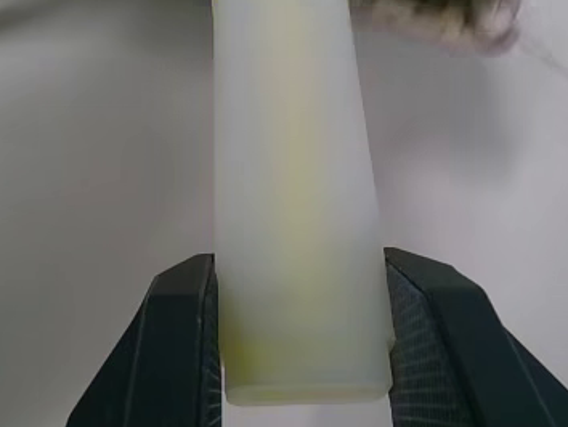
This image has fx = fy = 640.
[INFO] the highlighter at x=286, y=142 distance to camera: 9.7cm
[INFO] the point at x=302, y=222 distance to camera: 9.1cm
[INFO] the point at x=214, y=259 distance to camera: 9.1cm
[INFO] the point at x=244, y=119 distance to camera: 9.8cm
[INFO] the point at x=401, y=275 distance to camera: 8.4cm
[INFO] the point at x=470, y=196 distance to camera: 23.1cm
